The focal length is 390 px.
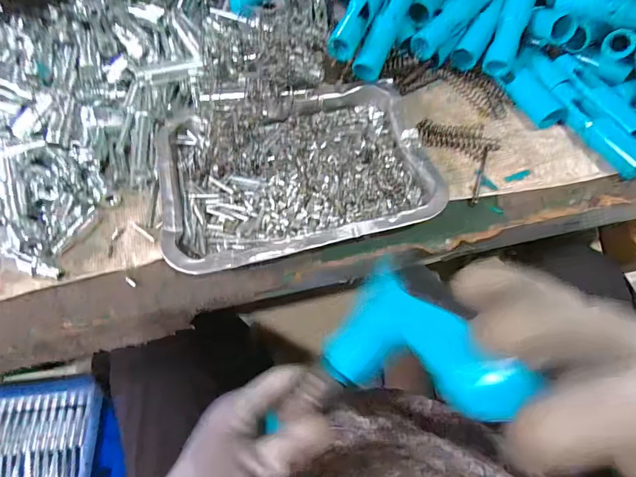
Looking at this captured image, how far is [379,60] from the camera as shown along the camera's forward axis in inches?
16.19

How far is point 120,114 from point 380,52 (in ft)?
0.92

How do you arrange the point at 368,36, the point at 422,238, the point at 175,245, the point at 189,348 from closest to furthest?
the point at 175,245, the point at 422,238, the point at 368,36, the point at 189,348

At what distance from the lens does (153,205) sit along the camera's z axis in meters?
0.37

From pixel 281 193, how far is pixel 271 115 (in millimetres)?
96

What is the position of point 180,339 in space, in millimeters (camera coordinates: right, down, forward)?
(-168, 123, 469)

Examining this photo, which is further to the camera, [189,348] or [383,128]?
[189,348]

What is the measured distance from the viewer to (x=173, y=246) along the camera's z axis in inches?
12.77

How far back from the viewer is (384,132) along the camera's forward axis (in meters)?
0.41

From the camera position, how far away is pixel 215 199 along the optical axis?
14.24 inches

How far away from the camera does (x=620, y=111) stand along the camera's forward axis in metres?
0.40

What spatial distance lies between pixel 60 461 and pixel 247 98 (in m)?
0.56

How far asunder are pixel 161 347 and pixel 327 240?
10.05 inches

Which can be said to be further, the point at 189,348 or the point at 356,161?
the point at 189,348

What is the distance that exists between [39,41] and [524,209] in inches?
20.14

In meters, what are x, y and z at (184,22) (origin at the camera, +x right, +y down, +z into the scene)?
(-0.156, -0.253, 0.451)

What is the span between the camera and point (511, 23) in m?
0.42

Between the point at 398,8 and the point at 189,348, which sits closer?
the point at 398,8

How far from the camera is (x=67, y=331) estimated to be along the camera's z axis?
320 mm

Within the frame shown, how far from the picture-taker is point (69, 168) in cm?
37.1

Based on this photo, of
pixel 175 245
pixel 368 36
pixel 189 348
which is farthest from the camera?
pixel 189 348

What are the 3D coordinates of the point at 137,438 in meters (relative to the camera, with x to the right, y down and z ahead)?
(-0.185, 0.206, 0.396)

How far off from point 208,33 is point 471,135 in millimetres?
319
